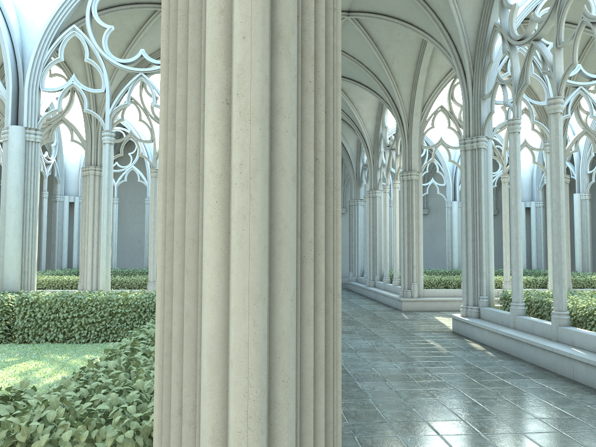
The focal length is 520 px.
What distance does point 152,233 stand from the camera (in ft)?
48.3

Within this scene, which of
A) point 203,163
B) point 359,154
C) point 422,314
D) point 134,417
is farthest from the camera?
point 359,154

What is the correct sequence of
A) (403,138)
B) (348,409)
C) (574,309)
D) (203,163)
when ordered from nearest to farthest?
(203,163)
(348,409)
(574,309)
(403,138)

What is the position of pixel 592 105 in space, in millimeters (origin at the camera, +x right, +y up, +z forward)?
(6306, 2539, 11062)

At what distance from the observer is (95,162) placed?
14607 mm

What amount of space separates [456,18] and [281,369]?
10.2m

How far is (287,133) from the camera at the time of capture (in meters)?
1.81

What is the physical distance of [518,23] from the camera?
36.1 ft

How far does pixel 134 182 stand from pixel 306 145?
26.9m

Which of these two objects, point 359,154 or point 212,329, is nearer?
point 212,329

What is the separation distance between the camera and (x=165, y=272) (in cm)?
191

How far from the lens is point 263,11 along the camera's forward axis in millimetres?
1740

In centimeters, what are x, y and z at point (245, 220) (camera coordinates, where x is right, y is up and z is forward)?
(-17, 1, 169)

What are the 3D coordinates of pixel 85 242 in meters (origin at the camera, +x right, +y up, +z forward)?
(-5.93, -0.55, 14.44)

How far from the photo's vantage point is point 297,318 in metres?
1.84

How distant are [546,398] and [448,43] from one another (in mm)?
7712

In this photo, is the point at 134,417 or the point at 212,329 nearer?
the point at 212,329

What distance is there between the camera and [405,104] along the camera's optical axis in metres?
15.2

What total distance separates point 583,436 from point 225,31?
4.87 meters

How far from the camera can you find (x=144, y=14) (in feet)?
43.0

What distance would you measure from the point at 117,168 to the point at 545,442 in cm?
2595

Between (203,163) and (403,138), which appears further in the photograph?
(403,138)

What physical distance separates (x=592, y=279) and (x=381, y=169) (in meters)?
7.84
